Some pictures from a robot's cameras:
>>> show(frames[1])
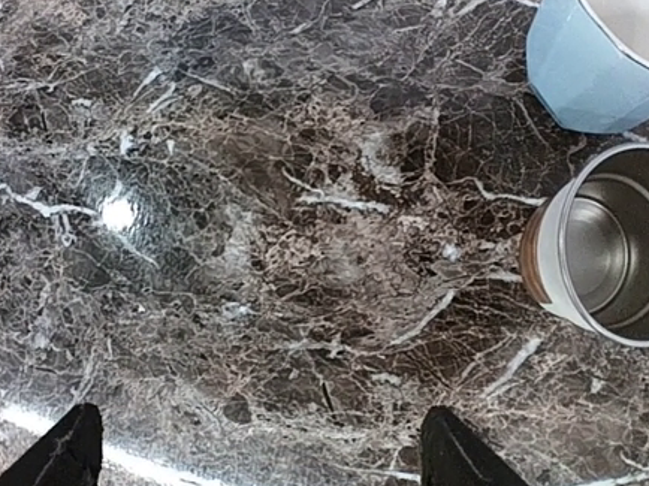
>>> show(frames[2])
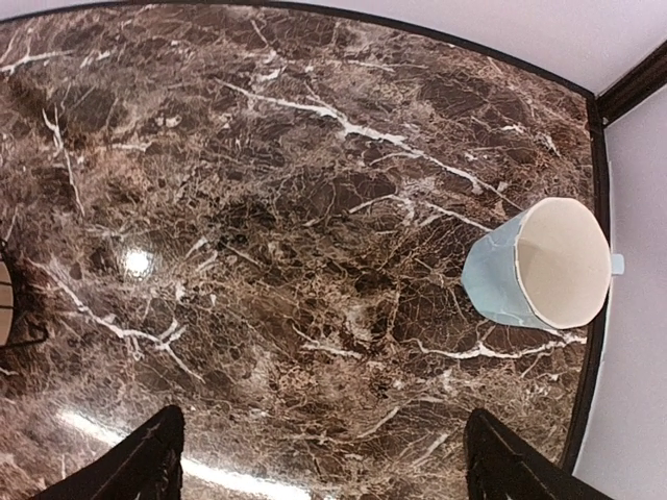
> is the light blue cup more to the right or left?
Right.
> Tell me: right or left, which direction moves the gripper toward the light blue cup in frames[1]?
Right.
